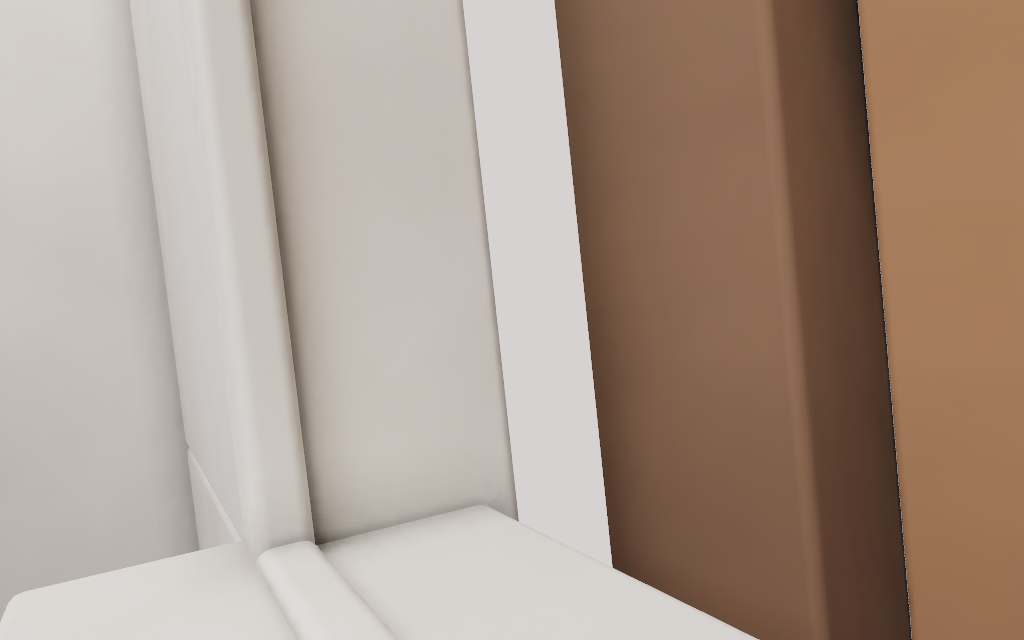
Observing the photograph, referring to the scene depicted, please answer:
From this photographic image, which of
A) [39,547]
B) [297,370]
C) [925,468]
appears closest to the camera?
[925,468]

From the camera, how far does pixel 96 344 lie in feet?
2.928

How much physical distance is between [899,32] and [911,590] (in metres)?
0.262

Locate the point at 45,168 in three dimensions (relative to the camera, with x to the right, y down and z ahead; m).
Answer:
(-0.529, -0.172, 0.871)

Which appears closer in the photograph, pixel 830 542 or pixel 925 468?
pixel 925 468

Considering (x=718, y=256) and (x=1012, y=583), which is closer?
(x=1012, y=583)

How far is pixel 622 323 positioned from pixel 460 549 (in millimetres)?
236

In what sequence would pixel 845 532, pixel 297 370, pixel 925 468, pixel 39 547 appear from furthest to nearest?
pixel 39 547, pixel 845 532, pixel 297 370, pixel 925 468

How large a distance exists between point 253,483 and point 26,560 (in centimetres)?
66.2

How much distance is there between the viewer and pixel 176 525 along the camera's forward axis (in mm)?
930

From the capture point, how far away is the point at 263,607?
0.332 metres

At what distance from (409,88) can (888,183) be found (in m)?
0.256

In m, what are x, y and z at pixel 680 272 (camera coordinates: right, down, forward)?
(0.109, -0.031, 0.495)

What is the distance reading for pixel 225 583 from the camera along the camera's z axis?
14.46 inches

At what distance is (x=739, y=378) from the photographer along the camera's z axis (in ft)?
1.504

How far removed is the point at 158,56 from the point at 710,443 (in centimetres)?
53.2

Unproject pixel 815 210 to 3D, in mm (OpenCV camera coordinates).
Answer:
(168, -61, 426)

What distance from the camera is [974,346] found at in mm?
330

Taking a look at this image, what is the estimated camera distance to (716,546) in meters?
0.495

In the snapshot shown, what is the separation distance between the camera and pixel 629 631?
27.4 cm

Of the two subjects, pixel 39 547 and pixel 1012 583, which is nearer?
pixel 1012 583

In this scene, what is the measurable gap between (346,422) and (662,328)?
0.222 m

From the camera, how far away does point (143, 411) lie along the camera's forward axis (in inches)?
36.00
